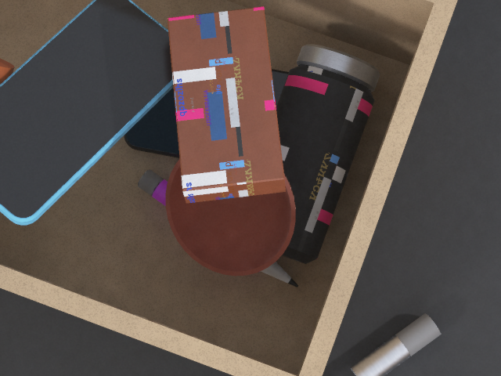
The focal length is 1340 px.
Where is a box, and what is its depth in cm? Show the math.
Pixel: (225, 106)
Opposite edges: (213, 13), (235, 196)
Apparent size = sqrt((235 - 213)**2 + (196 - 13)**2) = 184 px
Actual size ~ 11.8 cm
Depth = focal length * actual size / apparent size = 1340 * 11.8 / 184 = 85.9 cm
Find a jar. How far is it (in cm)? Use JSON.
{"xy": [321, 136], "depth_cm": 88.9}
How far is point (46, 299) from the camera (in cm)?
78.3
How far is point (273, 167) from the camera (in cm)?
79.4
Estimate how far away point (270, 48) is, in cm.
96.9
